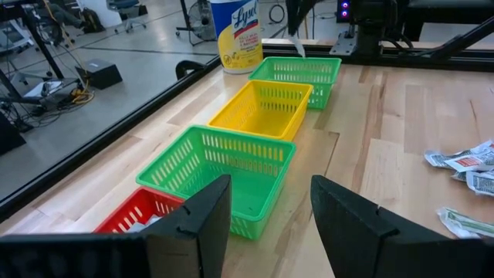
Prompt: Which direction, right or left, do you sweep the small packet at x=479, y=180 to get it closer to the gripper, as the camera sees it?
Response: Left.

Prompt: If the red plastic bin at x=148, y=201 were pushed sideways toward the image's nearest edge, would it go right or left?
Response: Left.

